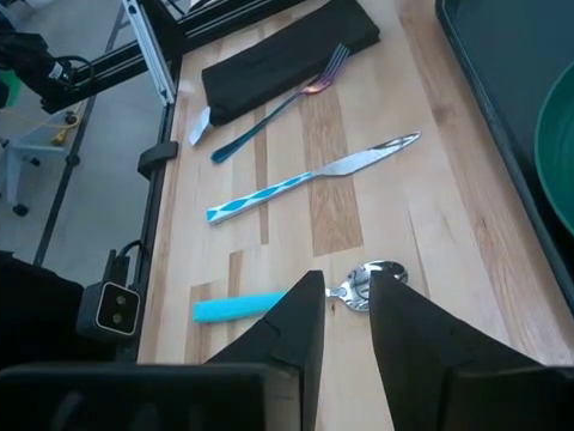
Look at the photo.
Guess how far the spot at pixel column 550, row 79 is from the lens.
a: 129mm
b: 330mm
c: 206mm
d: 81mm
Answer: b
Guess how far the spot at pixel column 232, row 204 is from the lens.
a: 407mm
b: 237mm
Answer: a
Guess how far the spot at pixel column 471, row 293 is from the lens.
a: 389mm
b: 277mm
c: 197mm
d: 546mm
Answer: b
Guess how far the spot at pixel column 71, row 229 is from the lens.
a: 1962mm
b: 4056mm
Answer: a
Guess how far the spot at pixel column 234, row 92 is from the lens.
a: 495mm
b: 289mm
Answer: a
